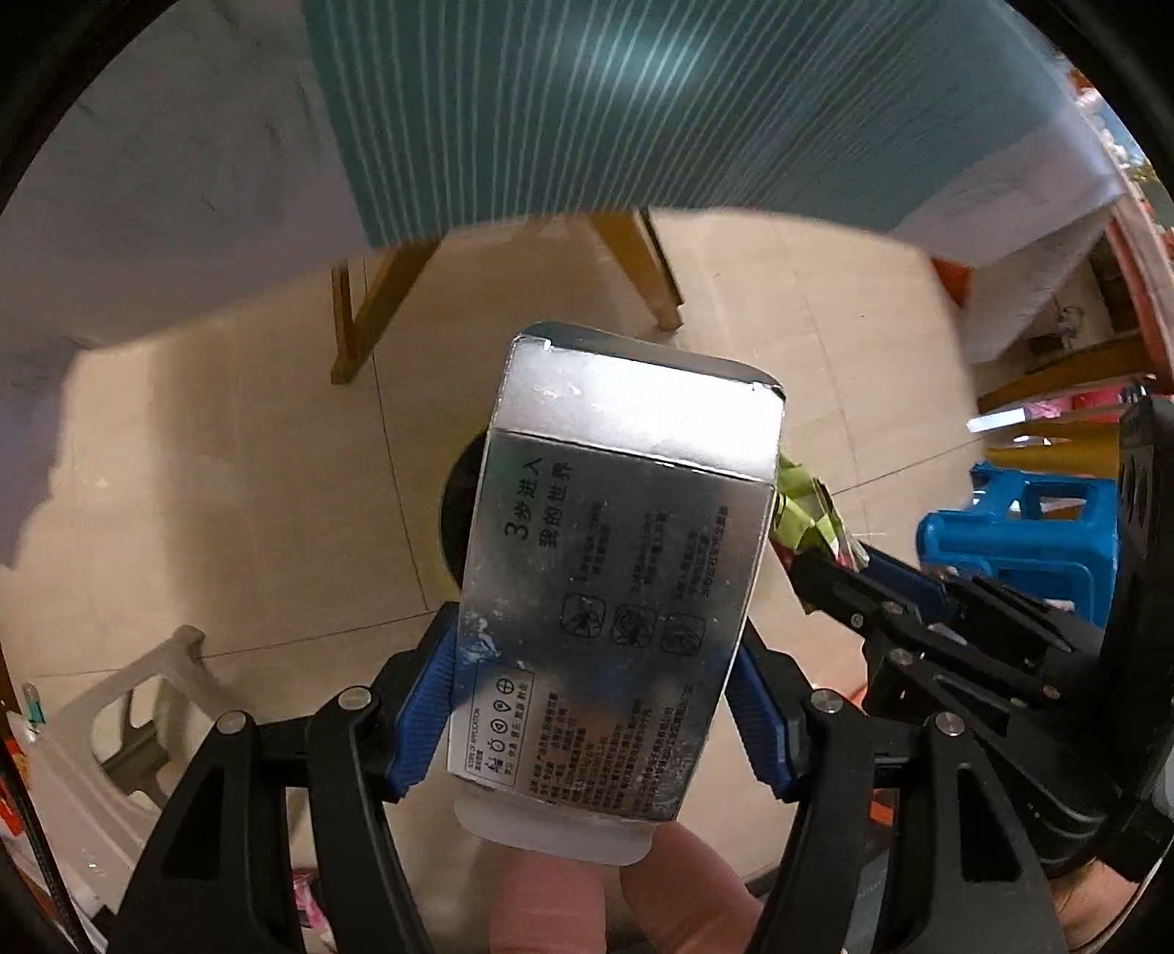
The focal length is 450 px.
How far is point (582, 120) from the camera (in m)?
0.084
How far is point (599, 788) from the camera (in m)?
0.086
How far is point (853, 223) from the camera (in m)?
0.152
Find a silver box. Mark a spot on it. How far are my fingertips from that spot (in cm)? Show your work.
Where the fingertips would meet: at (584, 615), depth ≈ 13.1 cm
Silver box: at (625, 498), depth ≈ 8.1 cm
Ahead = object depth - fingertip depth = 8.1 - 13.1 = -5.0 cm
Right of the fingertips ≈ 0.7 cm
Down from the fingertips ≈ -3.4 cm
Total distance = sqrt(ahead^2 + right^2 + down^2) = sqrt((-5.0)^2 + 0.7^2 + (-3.4)^2) = 6.1 cm
